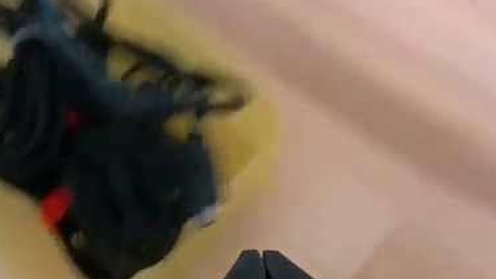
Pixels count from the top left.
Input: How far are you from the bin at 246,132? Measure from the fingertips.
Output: 14.3 cm, roughly.
